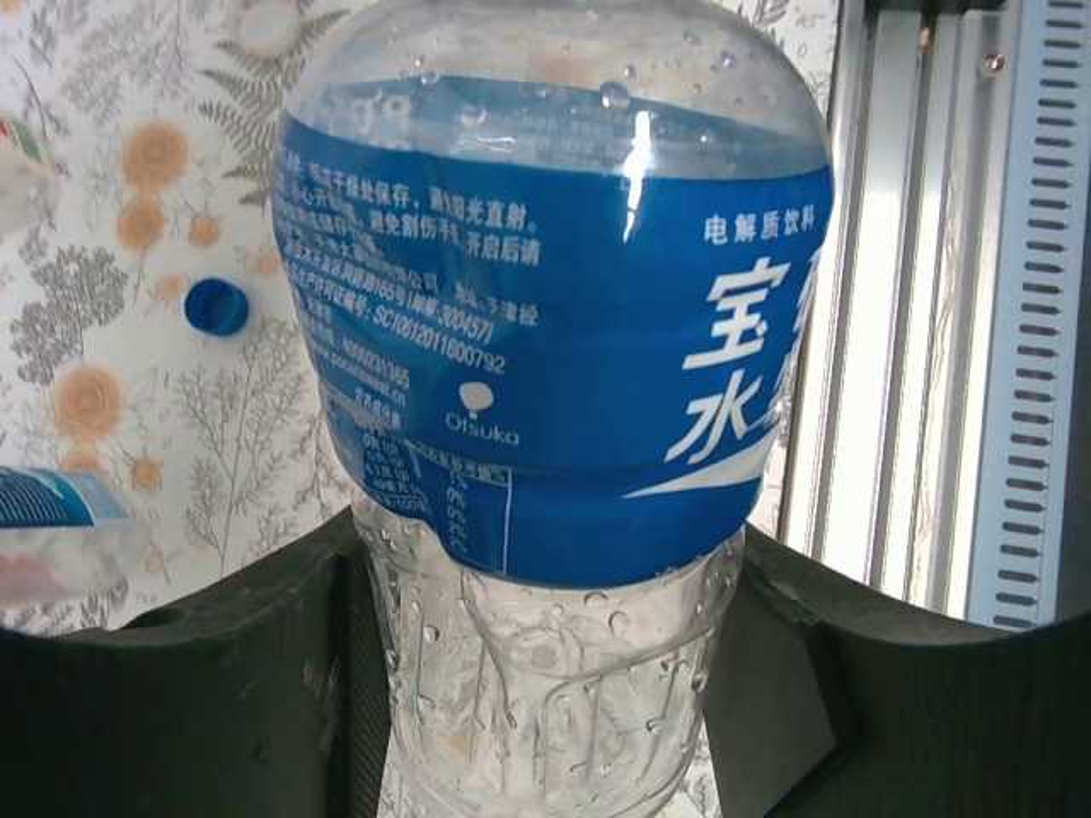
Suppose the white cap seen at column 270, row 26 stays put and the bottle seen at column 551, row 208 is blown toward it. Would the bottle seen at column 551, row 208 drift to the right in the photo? No
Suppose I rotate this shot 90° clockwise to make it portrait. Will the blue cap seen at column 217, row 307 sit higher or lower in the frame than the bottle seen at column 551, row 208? Higher
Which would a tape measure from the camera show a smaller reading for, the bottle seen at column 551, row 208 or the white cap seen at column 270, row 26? The bottle
